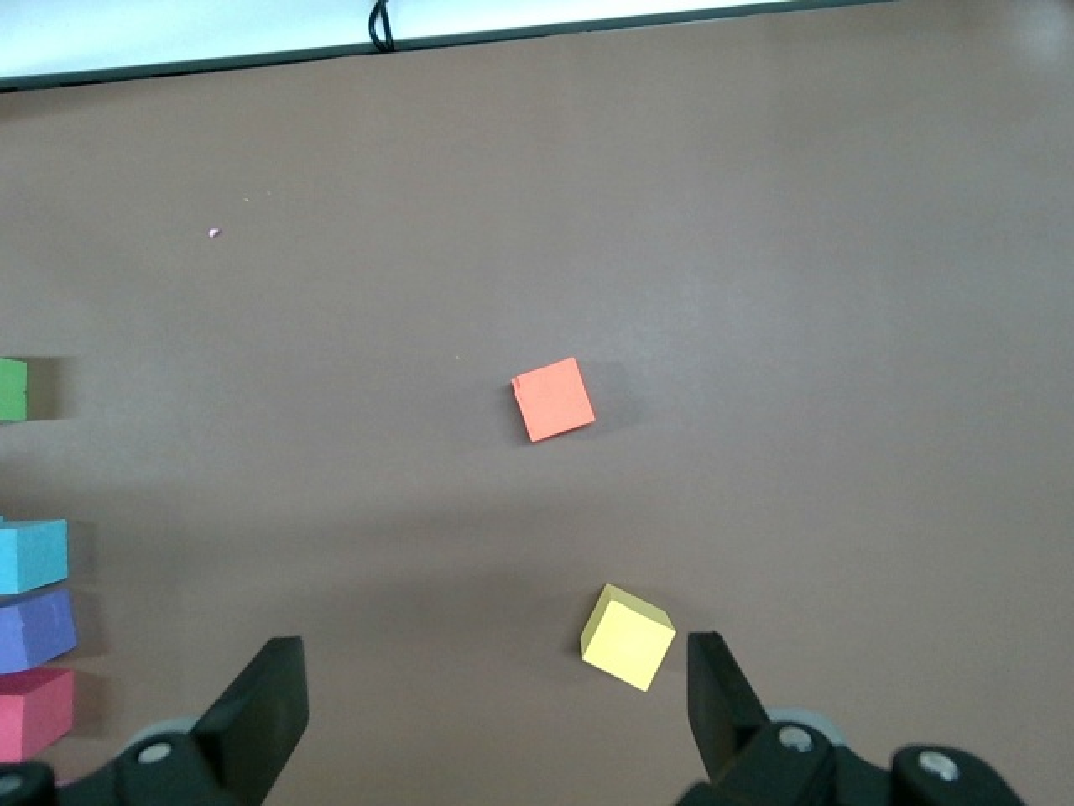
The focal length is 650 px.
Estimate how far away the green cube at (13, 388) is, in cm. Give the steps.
Physical size ≈ 5.9 cm
Edges: (13, 360), (13, 420)
Size in pixels = 420 − 360 = 60 px
Distance from the camera = focal length × physical size / size in pixels = 650 × 5.9 / 60 = 63.9 cm
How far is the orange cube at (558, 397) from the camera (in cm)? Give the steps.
Physical size ≈ 5.8 cm
Edges: (520, 410), (584, 389)
Size in pixels = √((584 − 520)² + (410 − 389)²) = 67 px
Distance from the camera = focal length × physical size / size in pixels = 650 × 5.8 / 67 = 56.3 cm
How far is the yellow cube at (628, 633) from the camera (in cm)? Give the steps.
Physical size ≈ 7.0 cm
Edges: (609, 672), (644, 601)
Size in pixels = √((644 − 609)² + (672 − 601)²) = 79 px
Distance from the camera = focal length × physical size / size in pixels = 650 × 7.0 / 79 = 57.6 cm
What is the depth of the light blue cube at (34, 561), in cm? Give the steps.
Physical size ≈ 6.0 cm
Edges: (34, 523), (34, 588)
Size in pixels = 588 − 523 = 65 px
Distance from the camera = focal length × physical size / size in pixels = 650 × 6.0 / 65 = 60.0 cm
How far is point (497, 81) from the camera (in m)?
0.63
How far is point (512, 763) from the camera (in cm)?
62.6
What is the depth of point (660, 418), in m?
0.63
